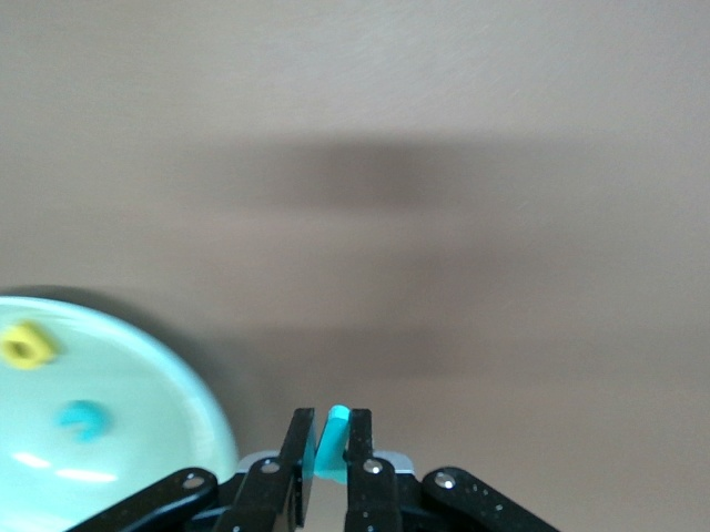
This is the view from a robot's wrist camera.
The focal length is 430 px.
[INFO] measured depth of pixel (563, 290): 8.4 in
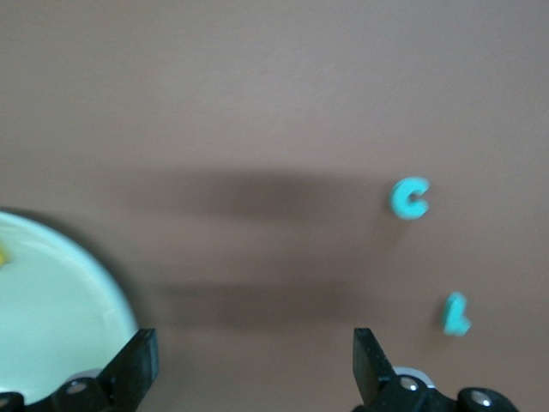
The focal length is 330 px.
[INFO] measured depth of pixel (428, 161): 8.4 in
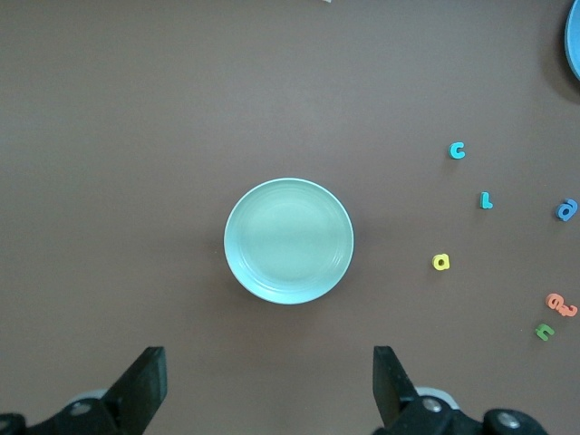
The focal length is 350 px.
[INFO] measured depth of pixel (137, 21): 19.8 in
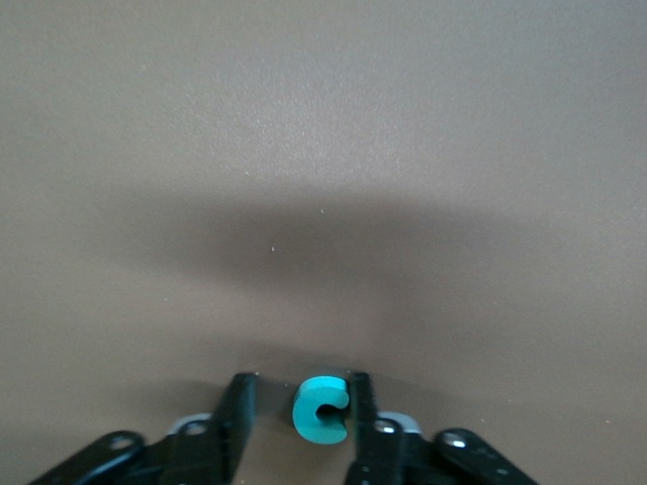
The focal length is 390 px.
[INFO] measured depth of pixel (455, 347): 6.0 in
